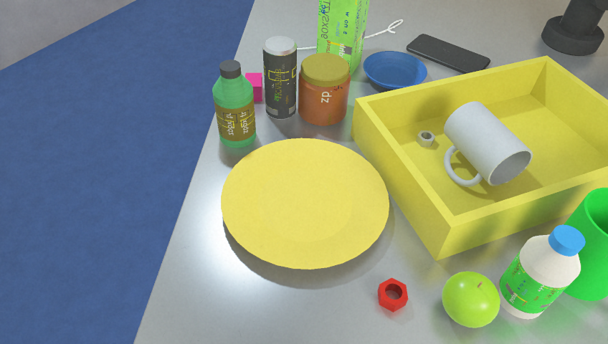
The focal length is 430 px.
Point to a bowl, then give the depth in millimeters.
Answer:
(394,69), 855 millimeters

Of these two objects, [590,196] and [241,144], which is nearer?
[590,196]

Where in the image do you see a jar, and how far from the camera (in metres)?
(323,89), 0.681 metres

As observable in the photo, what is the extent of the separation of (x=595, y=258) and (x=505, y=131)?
7.85 inches

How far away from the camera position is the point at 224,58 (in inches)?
100.94

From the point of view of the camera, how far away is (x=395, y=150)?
0.597 m

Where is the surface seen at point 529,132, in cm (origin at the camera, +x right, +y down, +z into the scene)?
(38.5, -6.8, 74.0)

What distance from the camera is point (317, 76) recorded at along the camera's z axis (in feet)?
2.214

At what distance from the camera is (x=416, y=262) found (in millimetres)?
563

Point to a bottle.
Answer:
(234, 106)

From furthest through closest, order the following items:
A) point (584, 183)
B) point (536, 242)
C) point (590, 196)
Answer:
point (584, 183) → point (590, 196) → point (536, 242)

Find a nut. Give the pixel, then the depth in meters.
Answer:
(394, 287), 0.529 meters

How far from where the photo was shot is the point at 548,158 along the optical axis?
0.698m

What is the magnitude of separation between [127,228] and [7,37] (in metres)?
1.500

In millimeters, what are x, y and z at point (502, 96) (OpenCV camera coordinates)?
(361, -138, 788)

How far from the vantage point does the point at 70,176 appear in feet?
6.240

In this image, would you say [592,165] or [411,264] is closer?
[411,264]

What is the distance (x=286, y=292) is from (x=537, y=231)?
359 mm

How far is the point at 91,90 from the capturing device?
2.320 metres

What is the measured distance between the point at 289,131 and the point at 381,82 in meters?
0.200

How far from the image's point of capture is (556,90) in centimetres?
75.9
